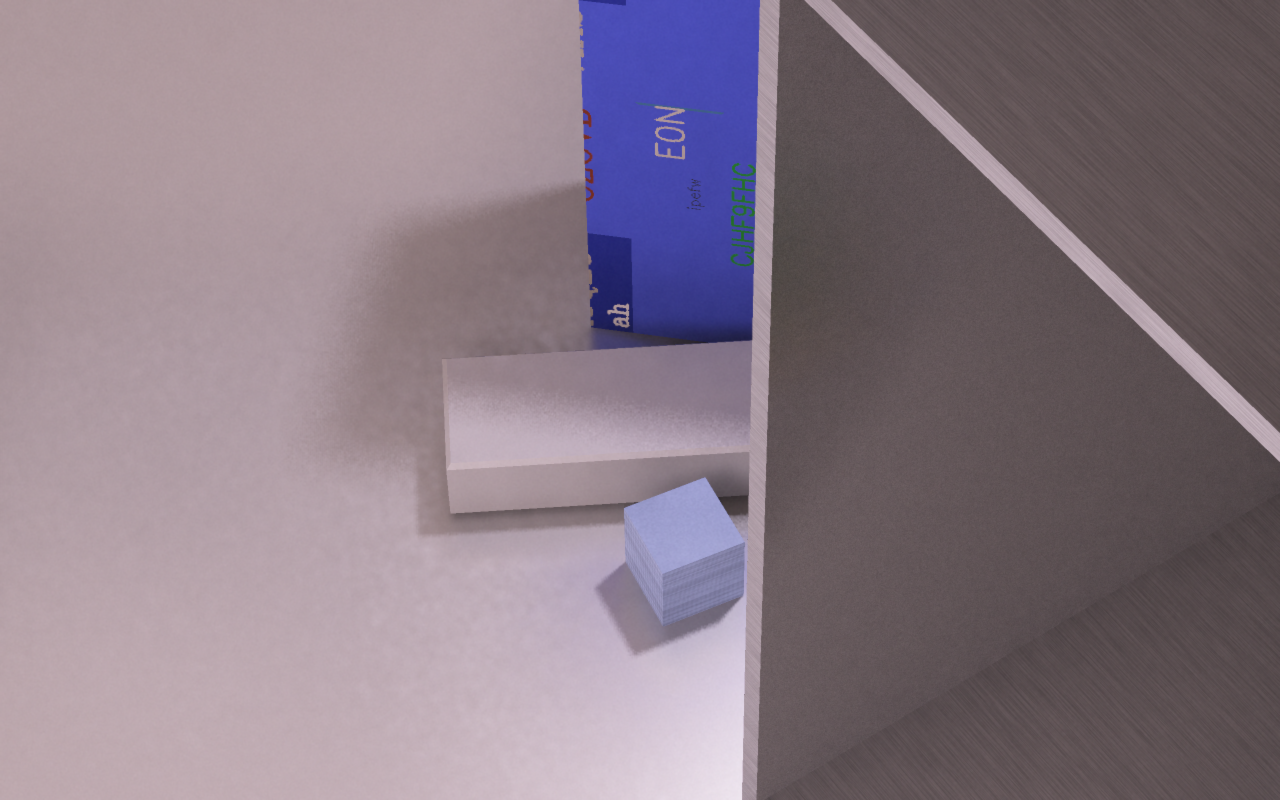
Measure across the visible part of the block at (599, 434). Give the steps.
Physical size ≈ 4.5 cm
Opposite edges: (595, 350), (604, 503)
Size in the image = √((604 - 595)² + (503 - 350)²) = 153 px
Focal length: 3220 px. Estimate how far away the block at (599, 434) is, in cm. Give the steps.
Distance = focal length · physical size / size in the image = 3220 · 4.5 / 153 = 94.7 cm
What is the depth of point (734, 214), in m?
0.911
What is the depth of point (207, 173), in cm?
100.4
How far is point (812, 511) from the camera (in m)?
0.763
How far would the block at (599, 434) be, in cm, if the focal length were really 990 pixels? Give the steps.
Distance = focal length · physical size / size in the image = 990 · 4.5 / 153 = 29.1 cm
